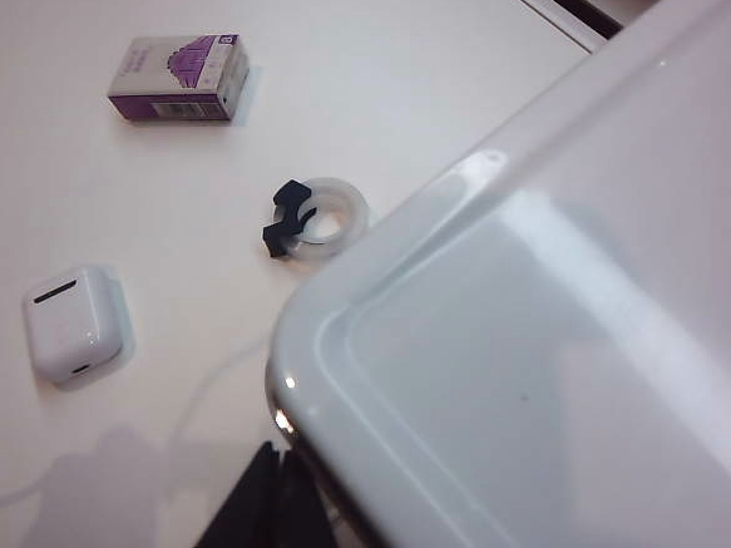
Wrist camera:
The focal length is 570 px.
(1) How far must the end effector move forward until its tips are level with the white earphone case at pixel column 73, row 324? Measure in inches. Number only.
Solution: 5.8
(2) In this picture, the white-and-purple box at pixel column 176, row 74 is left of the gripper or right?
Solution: left
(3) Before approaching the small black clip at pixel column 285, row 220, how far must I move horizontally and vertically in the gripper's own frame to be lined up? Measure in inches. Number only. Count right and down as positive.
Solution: -0.8, 2.3
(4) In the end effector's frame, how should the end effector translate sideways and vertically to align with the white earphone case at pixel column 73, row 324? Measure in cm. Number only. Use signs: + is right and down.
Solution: -11.9, 9.2
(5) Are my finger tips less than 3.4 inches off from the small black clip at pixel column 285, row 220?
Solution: No
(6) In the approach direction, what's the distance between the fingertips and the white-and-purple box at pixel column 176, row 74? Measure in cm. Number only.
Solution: 29.0
